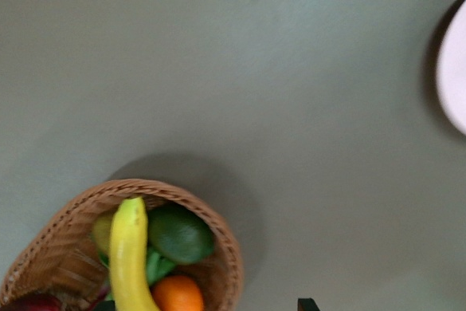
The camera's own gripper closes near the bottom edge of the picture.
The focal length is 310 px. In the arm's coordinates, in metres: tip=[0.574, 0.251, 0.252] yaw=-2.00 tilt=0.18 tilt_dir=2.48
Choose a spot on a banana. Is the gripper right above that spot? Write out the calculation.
Banana: at (133, 271)
Spot straight below the gripper: (225, 182)
Gap right in the picture ≈ -0.102 m
Gap up in the picture ≈ -0.078 m
Picture right, in the arm's axes = (cos(yaw), sin(yaw)) = (cos(-2.00), sin(-2.00)) = (-0.416, -0.909)
Picture up, in the arm's axes = (-sin(yaw), cos(yaw)) = (0.909, -0.416)
Move = gap right · picture right + gap up · picture up = -0.102 · (-0.416, -0.909) + (-0.078) · (0.909, -0.416) = (-0.028, 0.125) m
New position = tip + move = (0.574, 0.251) + (-0.028, 0.125) = (0.546, 0.376) m
Distance to move = √((-0.028)² + 0.125²) = 0.128 m
Lined up (within 0.02 m)? 0.128 ≥ 0.02, so no
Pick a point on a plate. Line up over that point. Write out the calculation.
Plate: at (460, 67)
Spot straight below the gripper: (225, 182)
Gap right in the picture ≈ 0.276 m
Gap up in the picture ≈ 0.139 m
Picture right, in the arm's axes = (cos(yaw), sin(yaw)) = (cos(-2.00), sin(-2.00)) = (-0.416, -0.909)
Picture up, in the arm's axes = (-sin(yaw), cos(yaw)) = (0.909, -0.416)
Move = gap right · picture right + gap up · picture up = 0.276 · (-0.416, -0.909) + 0.139 · (0.909, -0.416) = (0.012, -0.309) m
New position = tip + move = (0.574, 0.251) + (0.012, -0.309) = (0.586, -0.058) m
Distance to move = √(0.012² + (-0.309)²) = 0.309 m
Lined up to begin with (within 0.02 m)? 0.309 ≥ 0.02, so no
